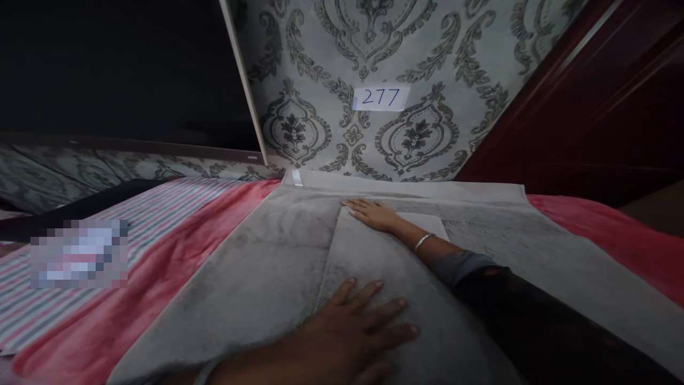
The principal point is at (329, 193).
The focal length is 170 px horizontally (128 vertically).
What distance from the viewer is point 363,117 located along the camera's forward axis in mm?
455

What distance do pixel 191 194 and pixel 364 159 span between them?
575mm

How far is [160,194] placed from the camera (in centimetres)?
55.5

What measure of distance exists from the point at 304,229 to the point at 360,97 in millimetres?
441

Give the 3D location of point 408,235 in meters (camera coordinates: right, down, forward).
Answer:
(0.154, 0.109, 0.334)

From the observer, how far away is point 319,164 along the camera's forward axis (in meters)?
0.582

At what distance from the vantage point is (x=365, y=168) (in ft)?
1.890

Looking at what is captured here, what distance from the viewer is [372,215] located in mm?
417

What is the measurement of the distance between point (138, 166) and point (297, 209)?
72.6 cm

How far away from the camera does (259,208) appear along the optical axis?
470 mm

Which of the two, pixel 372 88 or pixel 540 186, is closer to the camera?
pixel 372 88

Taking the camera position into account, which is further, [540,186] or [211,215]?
[540,186]

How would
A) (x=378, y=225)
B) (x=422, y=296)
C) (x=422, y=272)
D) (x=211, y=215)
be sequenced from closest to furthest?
(x=422, y=296)
(x=422, y=272)
(x=378, y=225)
(x=211, y=215)

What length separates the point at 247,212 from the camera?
453 mm

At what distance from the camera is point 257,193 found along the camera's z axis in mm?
521

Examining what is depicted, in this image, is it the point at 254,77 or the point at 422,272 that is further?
the point at 254,77

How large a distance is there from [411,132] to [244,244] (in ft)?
1.813

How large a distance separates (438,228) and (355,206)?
0.204 meters

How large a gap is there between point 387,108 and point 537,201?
0.611 meters

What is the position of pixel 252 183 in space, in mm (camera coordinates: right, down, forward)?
(-241, -36, 534)

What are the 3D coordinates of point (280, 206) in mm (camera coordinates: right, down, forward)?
(-138, 51, 478)

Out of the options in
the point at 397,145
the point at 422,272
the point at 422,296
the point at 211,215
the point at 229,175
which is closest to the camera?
the point at 422,296

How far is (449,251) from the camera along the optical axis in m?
0.276
